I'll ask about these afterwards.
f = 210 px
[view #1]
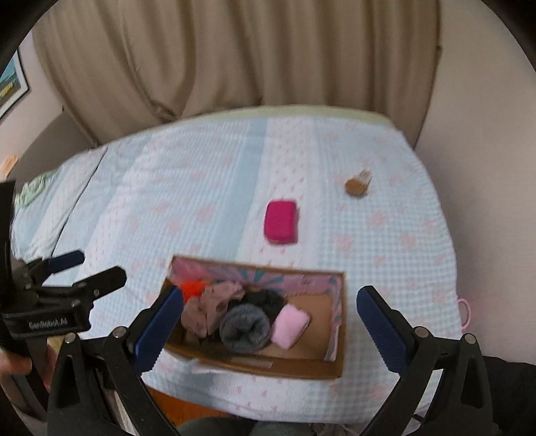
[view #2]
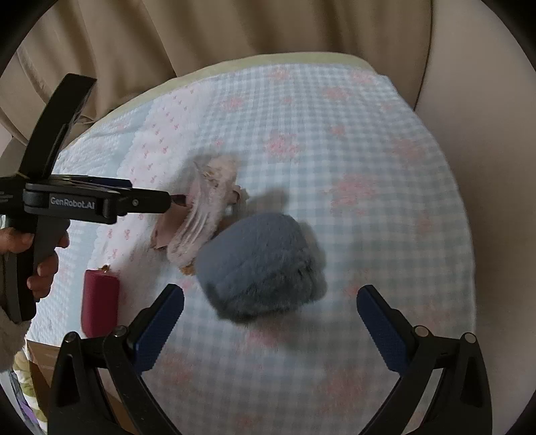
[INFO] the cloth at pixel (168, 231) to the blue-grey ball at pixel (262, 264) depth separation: 5.7 cm
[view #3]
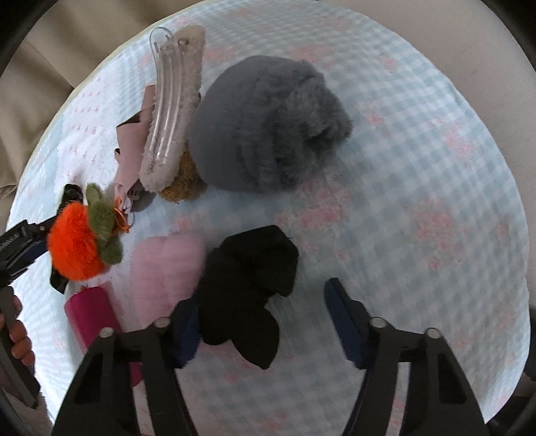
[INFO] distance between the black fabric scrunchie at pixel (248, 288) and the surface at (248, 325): 2.3 cm
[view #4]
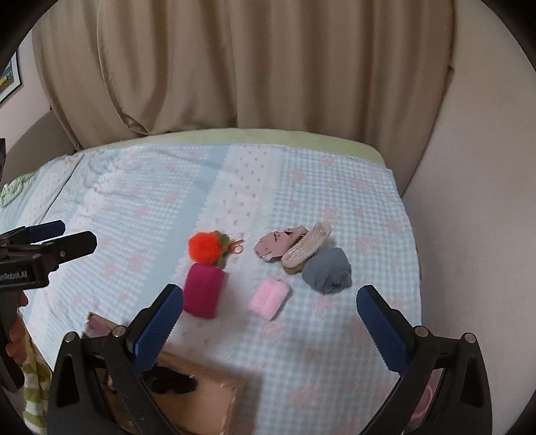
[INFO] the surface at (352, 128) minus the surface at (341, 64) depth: 18.4 cm
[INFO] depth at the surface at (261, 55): 53.5 cm
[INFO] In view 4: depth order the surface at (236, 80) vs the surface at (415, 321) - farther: the surface at (236, 80)
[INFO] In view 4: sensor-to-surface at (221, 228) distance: 45.6 cm
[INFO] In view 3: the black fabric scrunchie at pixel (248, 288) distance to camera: 11.4 cm
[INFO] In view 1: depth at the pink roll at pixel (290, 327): 31.7 cm
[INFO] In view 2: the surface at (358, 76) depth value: 27.7 cm
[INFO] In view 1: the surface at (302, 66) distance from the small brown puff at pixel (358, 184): 62.3 cm
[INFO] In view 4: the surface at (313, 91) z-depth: 63.0 cm
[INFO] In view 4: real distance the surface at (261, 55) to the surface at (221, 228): 62.1 cm
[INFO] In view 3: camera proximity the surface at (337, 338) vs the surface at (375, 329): the surface at (375, 329)
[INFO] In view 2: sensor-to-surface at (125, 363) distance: 4.5 cm
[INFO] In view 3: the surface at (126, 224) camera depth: 16.1 cm
